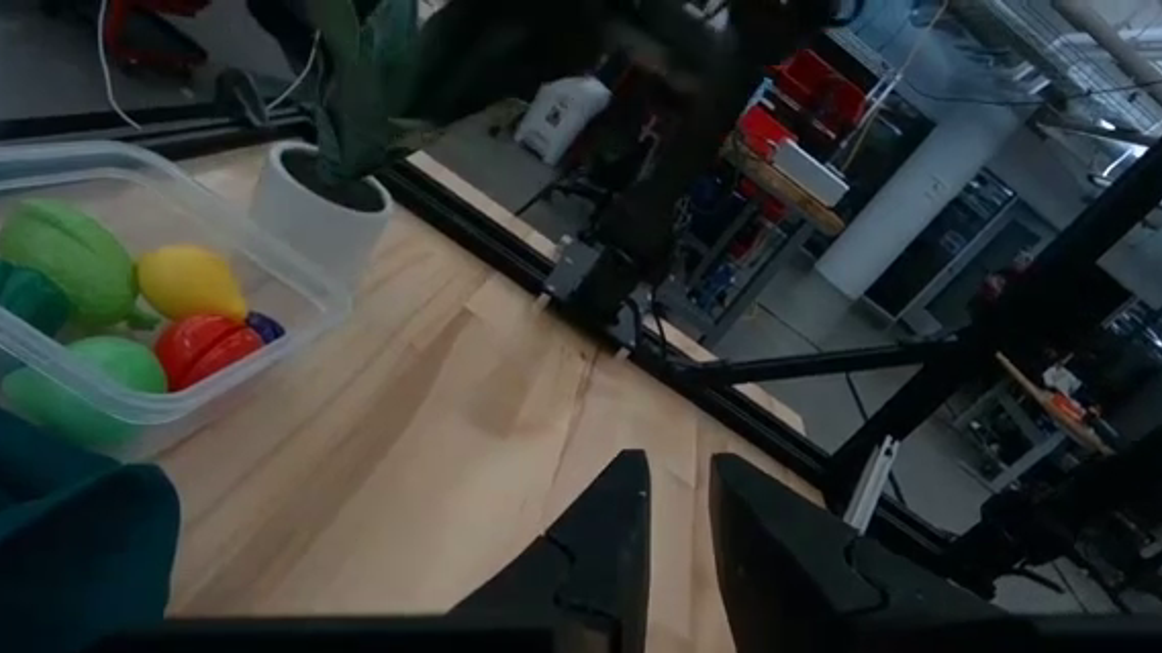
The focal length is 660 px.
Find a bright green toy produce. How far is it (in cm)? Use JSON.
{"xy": [56, 241], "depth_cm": 33.3}
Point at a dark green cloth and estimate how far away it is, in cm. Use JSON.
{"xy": [70, 513], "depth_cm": 23.6}
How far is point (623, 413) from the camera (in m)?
0.67
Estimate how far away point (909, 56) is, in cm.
498.1
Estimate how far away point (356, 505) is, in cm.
38.4
